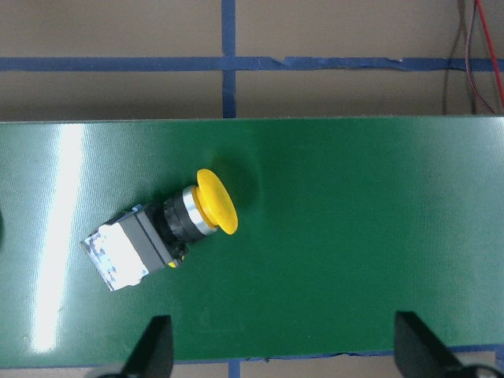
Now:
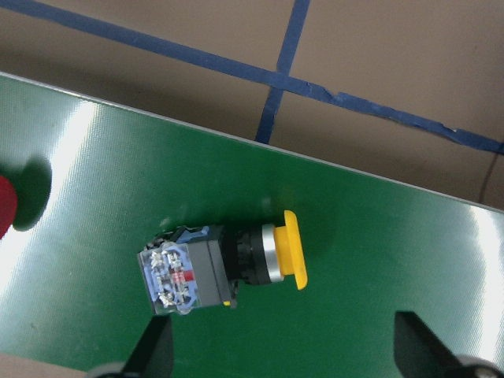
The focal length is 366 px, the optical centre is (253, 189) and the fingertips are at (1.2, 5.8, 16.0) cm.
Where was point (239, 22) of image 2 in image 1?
[176, 22]
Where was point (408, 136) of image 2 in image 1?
[359, 78]
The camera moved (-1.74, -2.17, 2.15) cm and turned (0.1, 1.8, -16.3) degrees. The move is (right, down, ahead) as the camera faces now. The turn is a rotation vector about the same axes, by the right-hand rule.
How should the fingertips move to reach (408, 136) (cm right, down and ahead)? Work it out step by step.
In image 1: (359, 78)
Lens distortion: small
Without the rotation = (359, 78) rotated by (-0.1, -1.8, 16.3) degrees = (373, 112)
Disparity in x = 373 - 408 = -35 px
Pixels from centre = 373 - 253 = 120 px
Depth = (focal length × move right - pixels from centre × move ahead) / disparity = (366 × (-1.74) - 120 × 2.15) / (-35) = (-636.84 - 258) / (-35) = -894.84 / (-35) = 25.6 cm
Right of the camera = (x - centre x) × depth / focal length = (408 - 253) × 25.6 / 366 = 10.8 cm
Down from the camera = (y - centre y) × depth / focal length = (136 - 189) × 25.6 / 366 = -3.7 cm
Offset = (right, down, depth) - fingertips = (10.8, -3.7, 25.6) - (1.2, 5.8, 16.0) = (9.6, -9.5, 9.6) cm
Would the fingertips close on that exact spot? no
